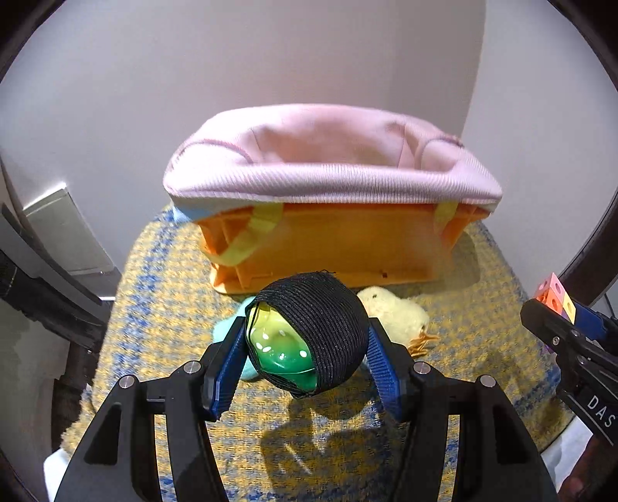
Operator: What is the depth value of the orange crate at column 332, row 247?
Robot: 222mm.
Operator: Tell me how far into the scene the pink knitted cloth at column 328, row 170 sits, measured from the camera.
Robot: 146mm.
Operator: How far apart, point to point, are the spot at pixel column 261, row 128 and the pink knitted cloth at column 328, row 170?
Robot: 140mm.
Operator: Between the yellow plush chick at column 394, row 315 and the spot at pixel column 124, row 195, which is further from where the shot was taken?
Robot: The spot at pixel column 124, row 195.
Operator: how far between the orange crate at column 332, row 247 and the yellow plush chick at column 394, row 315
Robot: 84mm.
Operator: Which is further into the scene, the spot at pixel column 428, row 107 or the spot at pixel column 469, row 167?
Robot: The spot at pixel column 428, row 107.
